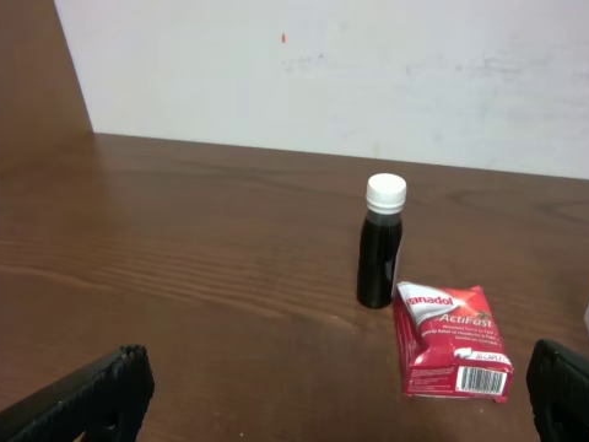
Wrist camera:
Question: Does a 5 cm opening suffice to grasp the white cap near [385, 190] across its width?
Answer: Yes.

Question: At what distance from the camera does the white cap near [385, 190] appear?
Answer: ~29.7 cm.

